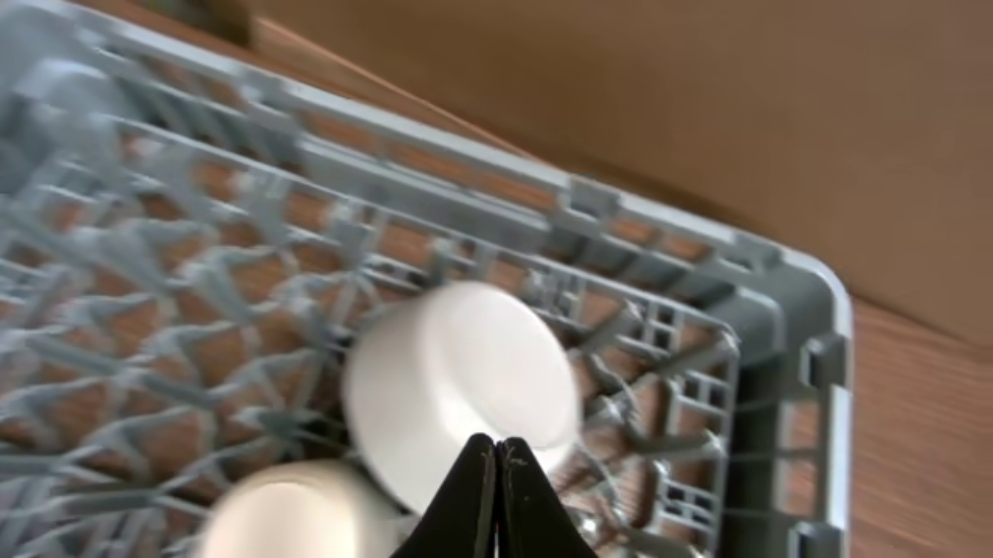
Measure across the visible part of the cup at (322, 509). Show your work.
Real span ~ 7.2 cm
Endpoints: (213, 509), (396, 509)
Apparent span = 396 - 213 = 183 px
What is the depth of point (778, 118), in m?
0.264
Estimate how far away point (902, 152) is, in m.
0.255
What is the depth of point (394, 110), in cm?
37.0
